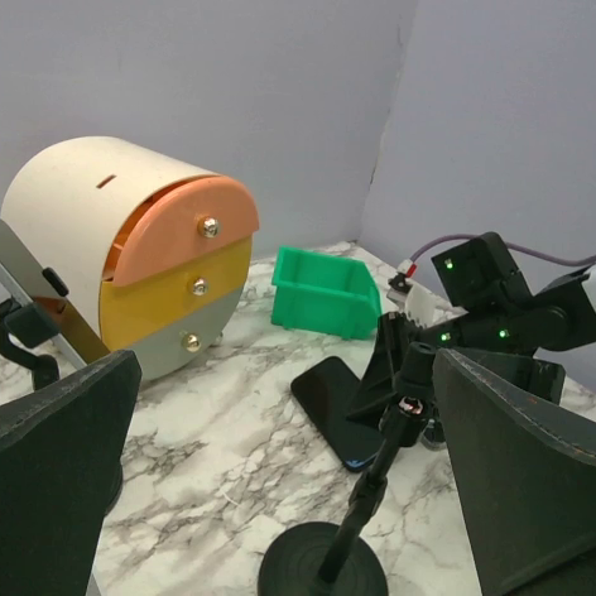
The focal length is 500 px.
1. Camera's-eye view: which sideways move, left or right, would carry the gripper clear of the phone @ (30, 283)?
right
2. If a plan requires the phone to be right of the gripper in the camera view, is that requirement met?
no
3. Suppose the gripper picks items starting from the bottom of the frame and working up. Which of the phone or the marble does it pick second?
the phone
